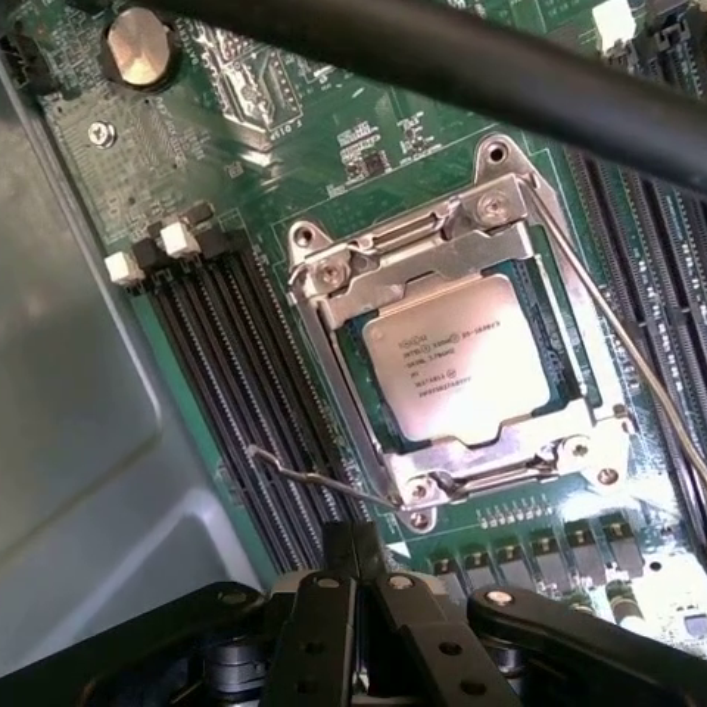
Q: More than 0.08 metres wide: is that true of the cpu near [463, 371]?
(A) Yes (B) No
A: B
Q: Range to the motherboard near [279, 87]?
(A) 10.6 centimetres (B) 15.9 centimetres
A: B
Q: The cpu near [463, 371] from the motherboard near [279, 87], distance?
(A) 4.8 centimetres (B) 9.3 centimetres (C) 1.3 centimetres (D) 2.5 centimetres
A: B
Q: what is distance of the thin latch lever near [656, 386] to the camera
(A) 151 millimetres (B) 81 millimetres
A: A
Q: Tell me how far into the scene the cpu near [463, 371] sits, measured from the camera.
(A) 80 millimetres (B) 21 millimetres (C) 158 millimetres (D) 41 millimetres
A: C
